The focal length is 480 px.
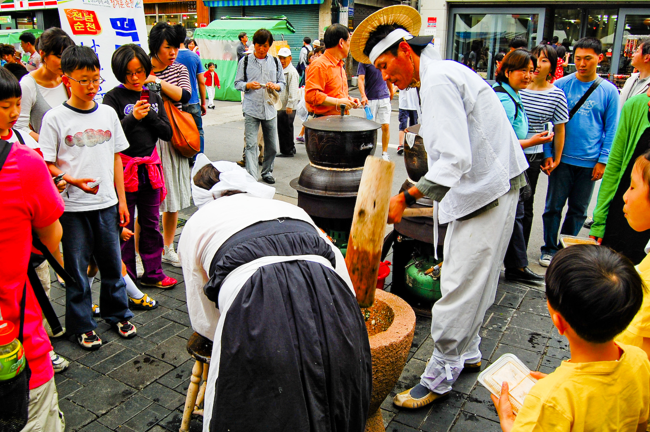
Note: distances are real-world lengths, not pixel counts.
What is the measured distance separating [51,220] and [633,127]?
3.33 m

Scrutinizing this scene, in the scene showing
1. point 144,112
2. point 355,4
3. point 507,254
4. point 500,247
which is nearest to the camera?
point 500,247

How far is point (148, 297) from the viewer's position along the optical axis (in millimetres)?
3880

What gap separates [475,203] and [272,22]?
15.3m

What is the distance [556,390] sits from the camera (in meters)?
1.39

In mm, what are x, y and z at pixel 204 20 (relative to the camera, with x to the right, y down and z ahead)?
(-5144, -8352, 20331)

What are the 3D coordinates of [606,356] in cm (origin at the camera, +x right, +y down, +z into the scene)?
(81, 40, 141)

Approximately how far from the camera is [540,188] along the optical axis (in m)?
7.16

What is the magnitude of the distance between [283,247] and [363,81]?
6.88 metres

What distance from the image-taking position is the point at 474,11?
1481cm

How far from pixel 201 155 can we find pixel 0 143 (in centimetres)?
99

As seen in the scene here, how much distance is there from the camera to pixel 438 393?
2821mm

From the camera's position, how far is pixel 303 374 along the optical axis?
170 cm

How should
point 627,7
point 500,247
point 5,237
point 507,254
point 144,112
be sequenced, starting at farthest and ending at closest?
point 627,7 > point 507,254 > point 144,112 > point 500,247 > point 5,237

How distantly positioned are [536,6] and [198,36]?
1086 centimetres

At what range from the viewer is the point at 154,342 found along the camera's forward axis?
341cm

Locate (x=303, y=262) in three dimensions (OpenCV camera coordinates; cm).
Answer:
(-8, 18, 182)

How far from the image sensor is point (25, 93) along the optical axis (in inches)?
143

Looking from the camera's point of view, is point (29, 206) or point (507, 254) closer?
point (29, 206)

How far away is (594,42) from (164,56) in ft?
12.9

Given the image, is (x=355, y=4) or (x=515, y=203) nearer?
(x=515, y=203)

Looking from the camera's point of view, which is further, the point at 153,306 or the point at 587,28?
the point at 587,28

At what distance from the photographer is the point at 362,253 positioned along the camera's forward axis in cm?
255
